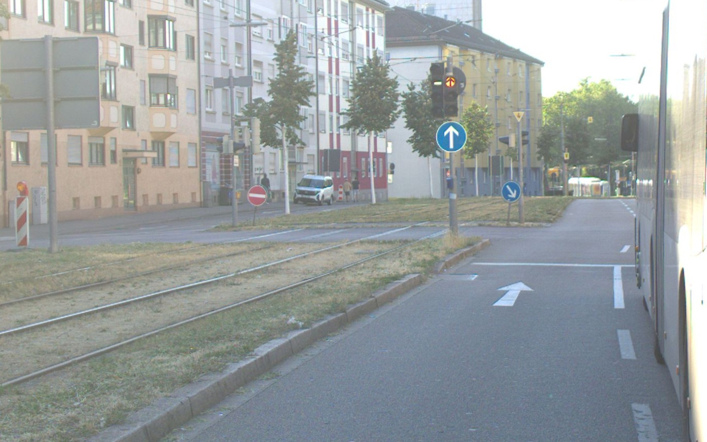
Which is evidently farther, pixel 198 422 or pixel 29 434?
pixel 198 422

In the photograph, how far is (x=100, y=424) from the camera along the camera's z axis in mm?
10108

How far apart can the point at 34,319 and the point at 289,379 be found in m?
6.84

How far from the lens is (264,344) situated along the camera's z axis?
14550 millimetres

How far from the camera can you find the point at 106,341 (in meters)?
16.5

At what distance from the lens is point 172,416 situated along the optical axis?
34.5 ft

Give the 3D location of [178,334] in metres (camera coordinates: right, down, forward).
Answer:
(-1.64, 1.06, 16.64)

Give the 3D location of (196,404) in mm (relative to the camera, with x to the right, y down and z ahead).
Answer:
(-966, 1117, 10958)

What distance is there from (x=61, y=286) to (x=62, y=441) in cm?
1643

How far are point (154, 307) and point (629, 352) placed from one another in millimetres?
6788

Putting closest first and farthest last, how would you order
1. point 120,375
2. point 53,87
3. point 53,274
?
point 120,375 < point 53,274 < point 53,87

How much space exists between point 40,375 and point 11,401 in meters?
1.77

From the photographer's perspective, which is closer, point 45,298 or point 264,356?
point 264,356

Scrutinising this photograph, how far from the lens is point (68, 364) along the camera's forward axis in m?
14.5

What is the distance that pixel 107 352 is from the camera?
50.4ft

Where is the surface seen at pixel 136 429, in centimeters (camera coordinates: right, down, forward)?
(-121, 115, 994)

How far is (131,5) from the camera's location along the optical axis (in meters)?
79.5

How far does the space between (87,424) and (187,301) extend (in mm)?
11740

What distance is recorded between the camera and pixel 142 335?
16.9 metres

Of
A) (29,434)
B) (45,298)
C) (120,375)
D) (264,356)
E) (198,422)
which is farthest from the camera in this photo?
(45,298)

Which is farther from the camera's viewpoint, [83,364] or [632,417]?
[83,364]

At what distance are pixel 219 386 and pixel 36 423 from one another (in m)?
1.70

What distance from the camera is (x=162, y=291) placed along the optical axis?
24167 mm
